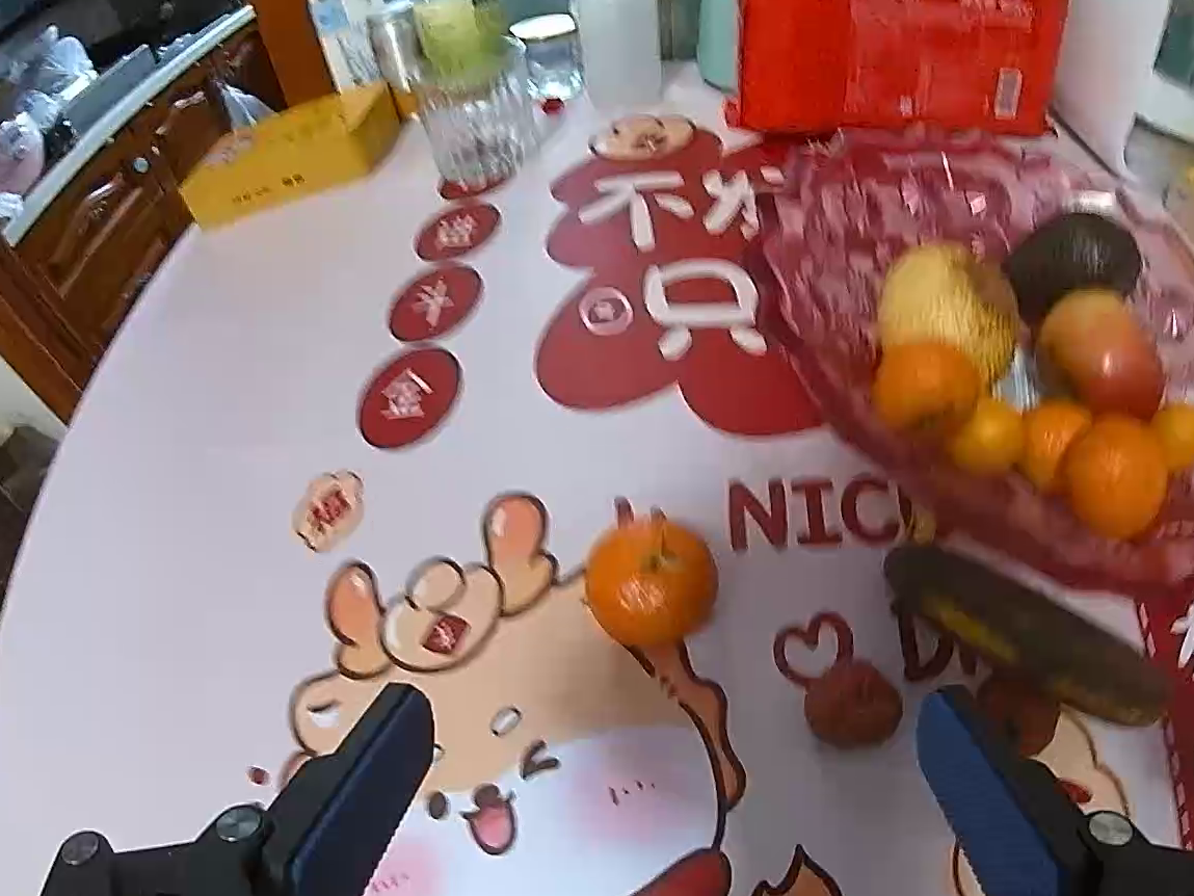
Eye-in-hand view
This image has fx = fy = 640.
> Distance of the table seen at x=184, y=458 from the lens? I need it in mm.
280 mm.
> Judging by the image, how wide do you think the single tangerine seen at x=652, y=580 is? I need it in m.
0.044 m.
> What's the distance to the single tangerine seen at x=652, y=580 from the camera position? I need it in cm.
20.0 cm.
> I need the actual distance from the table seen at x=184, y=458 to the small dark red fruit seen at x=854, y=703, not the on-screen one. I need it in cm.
35.0 cm.
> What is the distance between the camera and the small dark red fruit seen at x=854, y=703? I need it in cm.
18.7 cm.
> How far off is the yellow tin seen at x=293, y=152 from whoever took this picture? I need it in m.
0.369 m.
